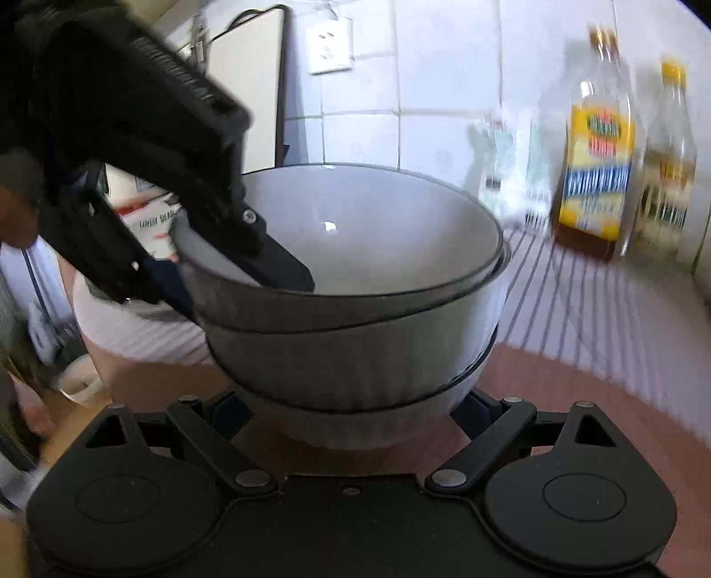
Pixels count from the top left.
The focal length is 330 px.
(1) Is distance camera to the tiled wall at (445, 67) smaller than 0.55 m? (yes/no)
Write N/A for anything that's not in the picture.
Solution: yes
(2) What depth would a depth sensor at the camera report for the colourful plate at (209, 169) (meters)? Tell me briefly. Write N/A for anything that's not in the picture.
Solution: N/A
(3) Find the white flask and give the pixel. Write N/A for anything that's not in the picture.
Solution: N/A
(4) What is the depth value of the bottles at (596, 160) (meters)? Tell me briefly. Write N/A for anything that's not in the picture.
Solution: Its depth is about 0.242 m.
